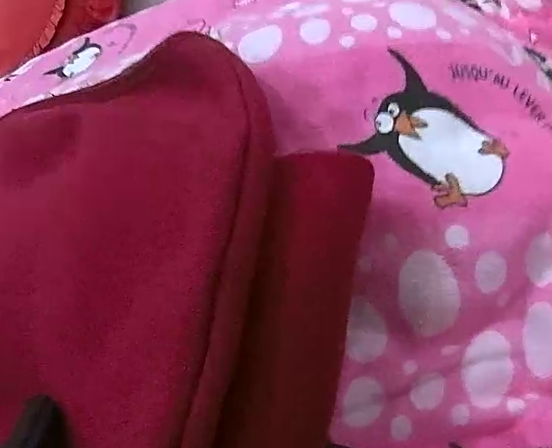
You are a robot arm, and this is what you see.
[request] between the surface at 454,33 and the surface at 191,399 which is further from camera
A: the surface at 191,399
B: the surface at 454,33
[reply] B
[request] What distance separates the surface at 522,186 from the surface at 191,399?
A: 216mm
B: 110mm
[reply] B
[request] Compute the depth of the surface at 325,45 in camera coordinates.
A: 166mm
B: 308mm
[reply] A
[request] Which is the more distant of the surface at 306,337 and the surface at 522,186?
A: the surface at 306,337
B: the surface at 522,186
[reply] B
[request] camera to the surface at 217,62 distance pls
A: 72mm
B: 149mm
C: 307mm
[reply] B
